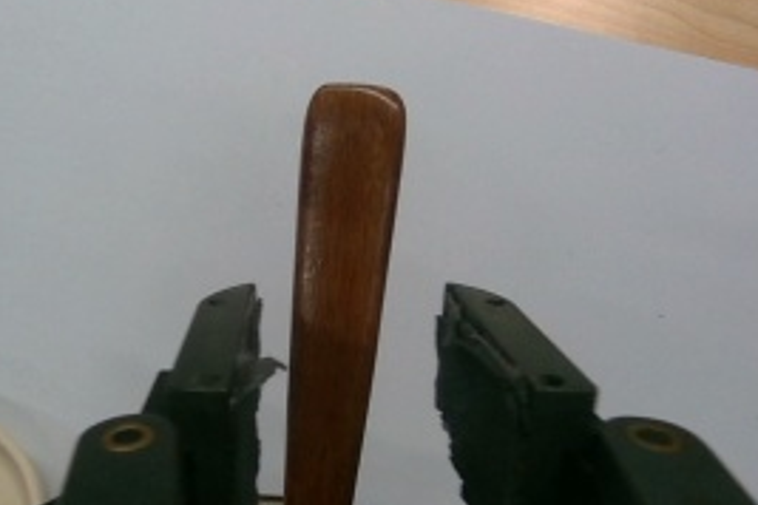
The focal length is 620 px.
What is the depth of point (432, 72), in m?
0.254
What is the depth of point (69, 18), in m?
0.276
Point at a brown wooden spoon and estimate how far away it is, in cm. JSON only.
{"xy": [353, 137], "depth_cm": 7.9}
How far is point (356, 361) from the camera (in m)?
0.080
